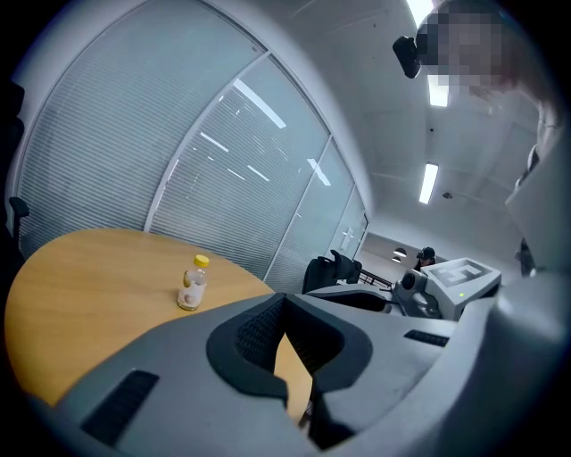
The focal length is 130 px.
Query: Work out how far the point at column 349, row 216 is from the camera's viewpoint. Answer in a sentence.
Result: In camera coordinates, the point at column 349, row 216 has a depth of 8 ft.
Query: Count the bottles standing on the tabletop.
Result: There is one bottle on the tabletop.
Query: What's the depth of the yellow-capped bottle at column 191, row 283 in this frame? Answer in a sentence.
Result: The yellow-capped bottle at column 191, row 283 sits 1 ft from the camera.
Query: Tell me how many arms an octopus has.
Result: An octopus has eight arms.
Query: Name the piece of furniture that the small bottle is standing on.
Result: A wooden table
Query: Quick one: depth of the point at column 162, row 202? Answer in a sentence.
Result: The distance between the lens and the point at column 162, row 202 is 2 ft.
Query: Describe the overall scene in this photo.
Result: A wide-angle view shows an office-like room with a rounded wooden table and a small yellow-capped bottle standing on it. Behind the table are large glass partitions with blinds, and bright strip lights hang overhead. Dark and grey gripper parts fill the foreground, and a person with a blurred face is at the upper right.
